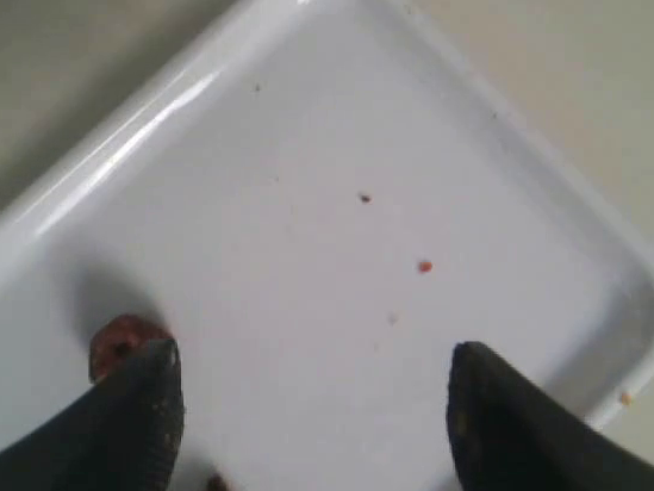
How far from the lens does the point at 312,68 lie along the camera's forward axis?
22.2 cm

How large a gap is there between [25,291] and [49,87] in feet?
0.26

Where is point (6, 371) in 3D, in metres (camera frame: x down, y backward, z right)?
(0.046, -0.216, -0.117)

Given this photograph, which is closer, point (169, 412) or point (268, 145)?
point (169, 412)

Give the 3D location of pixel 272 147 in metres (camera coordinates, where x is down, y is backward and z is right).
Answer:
(-0.037, -0.221, -0.021)

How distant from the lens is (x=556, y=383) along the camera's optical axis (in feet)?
0.71

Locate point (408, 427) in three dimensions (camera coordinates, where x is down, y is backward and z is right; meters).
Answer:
(0.065, -0.214, 0.029)

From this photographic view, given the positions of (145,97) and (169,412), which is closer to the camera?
(169,412)

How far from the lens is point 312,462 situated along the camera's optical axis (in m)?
0.21

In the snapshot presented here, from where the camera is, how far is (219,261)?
0.715ft

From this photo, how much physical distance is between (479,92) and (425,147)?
0.091 ft

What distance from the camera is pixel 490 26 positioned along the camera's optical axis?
225 millimetres

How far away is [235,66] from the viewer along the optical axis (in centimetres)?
22.2

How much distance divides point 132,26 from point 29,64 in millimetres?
43

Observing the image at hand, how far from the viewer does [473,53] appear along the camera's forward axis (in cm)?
22.5

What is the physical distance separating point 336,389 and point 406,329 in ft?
0.11

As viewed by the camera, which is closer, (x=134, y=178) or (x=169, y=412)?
(x=169, y=412)

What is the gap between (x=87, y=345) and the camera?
0.22 m

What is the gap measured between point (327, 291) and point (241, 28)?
10.4cm

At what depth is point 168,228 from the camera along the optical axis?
21.9 centimetres

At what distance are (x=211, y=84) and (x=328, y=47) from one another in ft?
0.15
